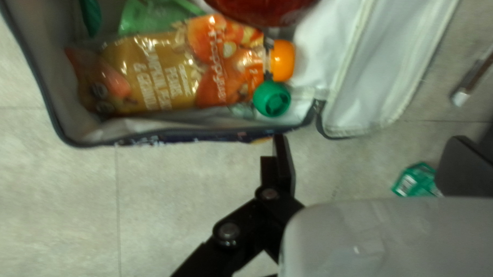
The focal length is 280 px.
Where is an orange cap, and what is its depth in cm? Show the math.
Position in the image: (282, 60)
Edges: (282, 81), (283, 39)
Apparent size = √((283 − 282)² + (81 − 39)²) = 42 px
Actual size ≈ 3.3 cm
Distance = focal length × actual size / apparent size = 280 × 3.3 / 42 = 22.0 cm
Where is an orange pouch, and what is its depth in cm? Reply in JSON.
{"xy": [153, 77], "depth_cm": 20.0}
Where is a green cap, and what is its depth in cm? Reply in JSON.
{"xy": [271, 98], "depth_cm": 23.5}
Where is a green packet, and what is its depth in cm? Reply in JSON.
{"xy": [153, 15], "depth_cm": 19.5}
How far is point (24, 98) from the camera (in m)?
0.215
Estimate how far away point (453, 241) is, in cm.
6.9
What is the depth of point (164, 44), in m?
0.198
